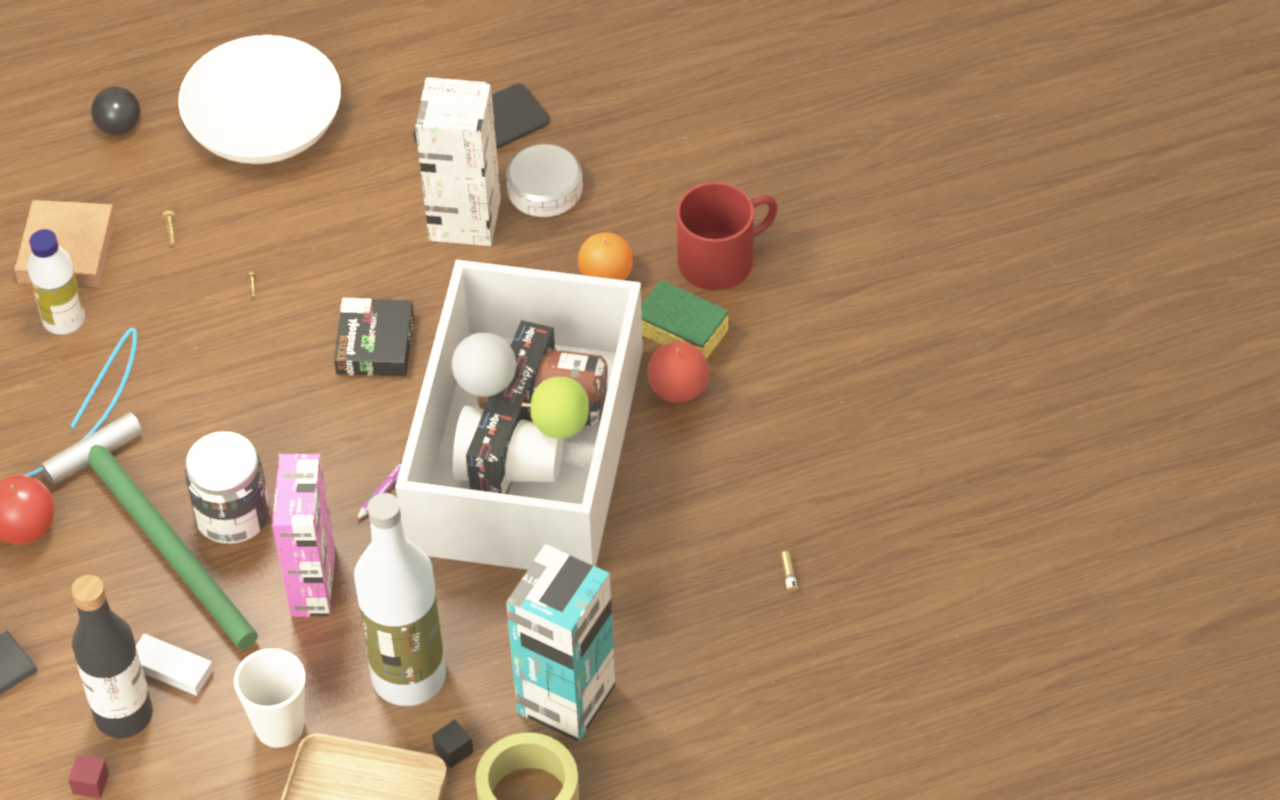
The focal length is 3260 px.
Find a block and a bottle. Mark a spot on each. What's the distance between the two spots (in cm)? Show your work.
Block: pixel (173, 664), depth ≈ 331.6 cm
Bottle: pixel (109, 663), depth ≈ 317.5 cm
Gap across the image ≈ 4.4 cm
Depth gap = 331.6 - 317.5 = 14.1 cm
Total distance = √(gap across the image² + depth gap²) = √(4.4² + 14.1²) = 14.8 cm
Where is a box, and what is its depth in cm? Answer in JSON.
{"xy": [73, 236], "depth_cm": 364.5}
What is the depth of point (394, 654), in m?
3.22
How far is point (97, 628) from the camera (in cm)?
314.8
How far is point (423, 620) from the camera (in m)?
3.19
